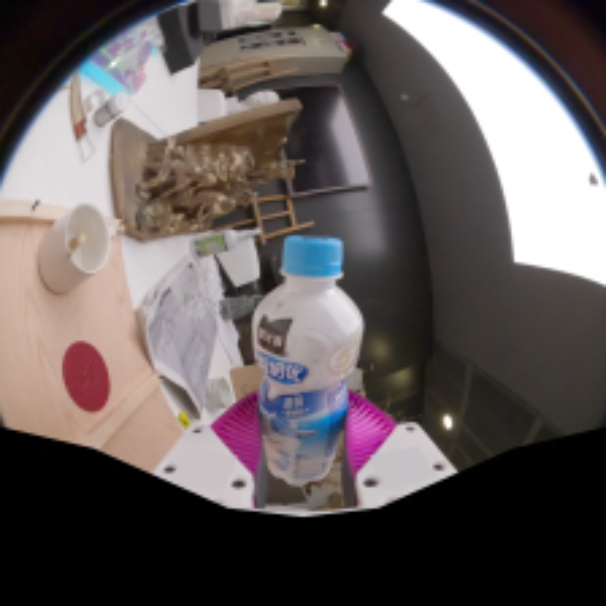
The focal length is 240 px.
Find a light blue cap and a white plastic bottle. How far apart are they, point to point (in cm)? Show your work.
Light blue cap: at (304, 255), depth ≈ 9.6 cm
White plastic bottle: at (307, 334), depth ≈ 9.4 cm
Difference across the image ≈ 3.2 cm
Depth difference = 9.6 - 9.4 = 0.2 cm
Straight-line distance = √(difference across the image² + depth difference²) = √(3.2² + 0.2²) = 3.2 cm
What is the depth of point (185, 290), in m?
0.567
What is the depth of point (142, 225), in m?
0.334
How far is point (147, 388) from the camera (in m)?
0.300
